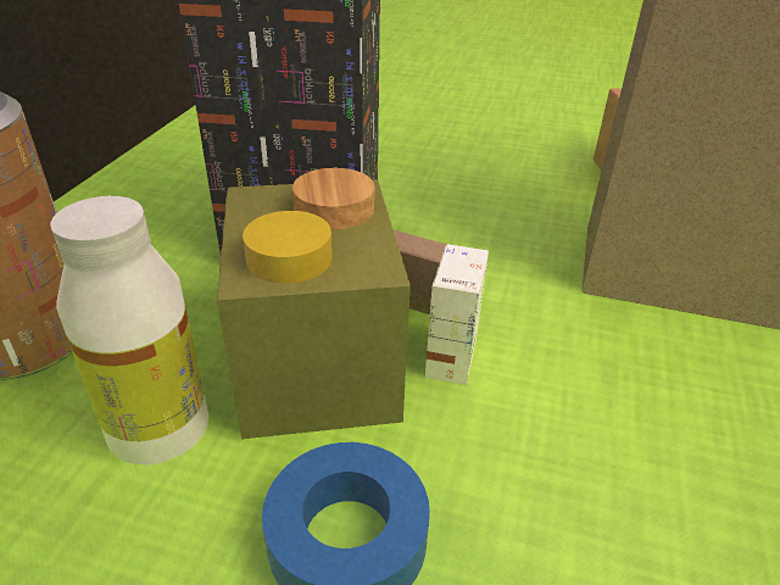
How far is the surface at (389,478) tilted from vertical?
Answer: 90°.
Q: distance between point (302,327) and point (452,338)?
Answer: 78 millimetres.
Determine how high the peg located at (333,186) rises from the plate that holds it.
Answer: 11 millimetres.
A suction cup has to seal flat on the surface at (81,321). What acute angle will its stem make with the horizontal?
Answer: 22°.
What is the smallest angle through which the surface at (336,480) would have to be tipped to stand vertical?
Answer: 0°.
